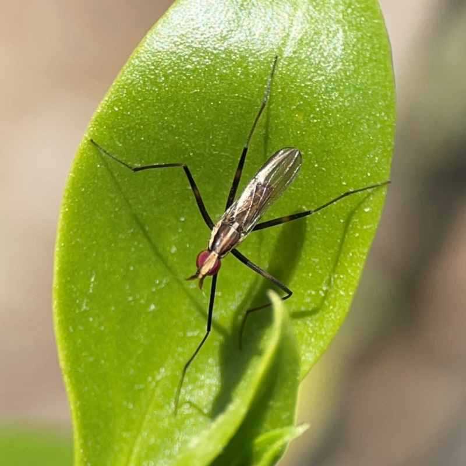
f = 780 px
- wondering how long the long-legged fly near (x=242, y=216) is
Report lengths in cm.
- around 2.0 cm
- What's the z-distance of the long-legged fly near (x=242, y=216) from the camera in cm?
- around 4.4 cm
